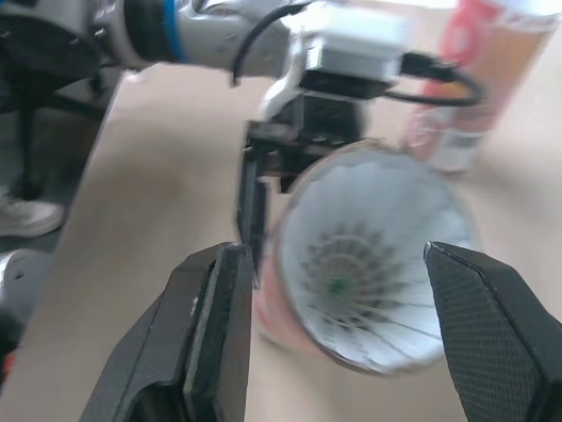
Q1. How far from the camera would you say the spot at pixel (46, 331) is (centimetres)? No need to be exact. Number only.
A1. 26

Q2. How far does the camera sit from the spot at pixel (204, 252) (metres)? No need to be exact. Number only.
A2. 0.09

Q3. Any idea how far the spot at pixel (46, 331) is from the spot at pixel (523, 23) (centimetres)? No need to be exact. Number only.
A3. 35

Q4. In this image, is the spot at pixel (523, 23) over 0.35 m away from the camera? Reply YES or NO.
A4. NO.

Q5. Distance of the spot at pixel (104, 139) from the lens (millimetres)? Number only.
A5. 362

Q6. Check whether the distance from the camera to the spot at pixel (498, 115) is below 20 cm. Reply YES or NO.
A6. NO.

